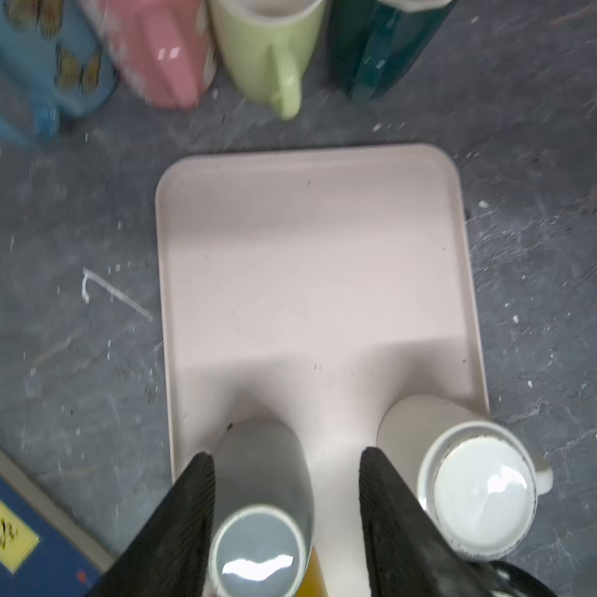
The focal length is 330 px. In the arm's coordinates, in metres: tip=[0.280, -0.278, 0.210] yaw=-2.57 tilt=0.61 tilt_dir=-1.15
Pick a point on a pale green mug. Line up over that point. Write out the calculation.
Pale green mug: at (265, 32)
Going straight down, the gripper lands at: (263, 379)
Gap right in the picture ≈ -0.003 m
Gap up in the picture ≈ 0.217 m
Picture right, in the arm's axes = (cos(yaw), sin(yaw)) = (cos(-2.57), sin(-2.57)) = (-0.841, -0.541)
Picture up, in the arm's axes = (-sin(yaw), cos(yaw)) = (0.541, -0.841)
Move = gap right × picture right + gap up × picture up = -0.003 × (-0.841, -0.541) + 0.217 × (0.541, -0.841) = (0.120, -0.181) m
New position = tip + move = (0.280, -0.278) + (0.120, -0.181) = (0.400, -0.459) m
Length of the move = √(0.120² + (-0.181)²) = 0.217 m
Lined up before the move (within 0.02 m)? 0.217 ≥ 0.02, so no
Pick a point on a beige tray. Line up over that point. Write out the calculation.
Beige tray: at (319, 307)
Going straight down, the gripper lands at: (263, 379)
Gap right in the picture ≈ 0.048 m
Gap up in the picture ≈ 0.057 m
Picture right, in the arm's axes = (cos(yaw), sin(yaw)) = (cos(-2.57), sin(-2.57)) = (-0.841, -0.541)
Picture up, in the arm's axes = (-sin(yaw), cos(yaw)) = (0.541, -0.841)
Move = gap right × picture right + gap up × picture up = 0.048 × (-0.841, -0.541) + 0.057 × (0.541, -0.841) = (-0.010, -0.074) m
New position = tip + move = (0.280, -0.278) + (-0.010, -0.074) = (0.270, -0.352) m
Length of the move = √((-0.010)² + (-0.074)²) = 0.075 m
Lined up before the move (within 0.02 m)? 0.075 ≥ 0.02, so no
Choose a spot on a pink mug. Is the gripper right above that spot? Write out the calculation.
Pink mug: at (156, 34)
Going straight down, the gripper lands at: (263, 379)
Gap right in the picture ≈ -0.066 m
Gap up in the picture ≈ 0.198 m
Picture right, in the arm's axes = (cos(yaw), sin(yaw)) = (cos(-2.57), sin(-2.57)) = (-0.841, -0.541)
Picture up, in the arm's axes = (-sin(yaw), cos(yaw)) = (0.541, -0.841)
Move = gap right × picture right + gap up × picture up = -0.066 × (-0.841, -0.541) + 0.198 × (0.541, -0.841) = (0.163, -0.131) m
New position = tip + move = (0.280, -0.278) + (0.163, -0.131) = (0.443, -0.409) m
Length of the move = √(0.163² + (-0.131)²) = 0.209 m
Lined up (within 0.02 m)? 0.209 ≥ 0.02, so no
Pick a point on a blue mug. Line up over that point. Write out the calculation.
Blue mug: at (37, 40)
Going straight down, the gripper lands at: (263, 379)
Gap right in the picture ≈ -0.151 m
Gap up in the picture ≈ 0.213 m
Picture right, in the arm's axes = (cos(yaw), sin(yaw)) = (cos(-2.57), sin(-2.57)) = (-0.841, -0.541)
Picture up, in the arm's axes = (-sin(yaw), cos(yaw)) = (0.541, -0.841)
Move = gap right × picture right + gap up × picture up = -0.151 × (-0.841, -0.541) + 0.213 × (0.541, -0.841) = (0.242, -0.097) m
New position = tip + move = (0.280, -0.278) + (0.242, -0.097) = (0.522, -0.375) m
Length of the move = √(0.242² + (-0.097)²) = 0.261 m
Lined up before the move (within 0.02 m)? 0.261 ≥ 0.02, so no
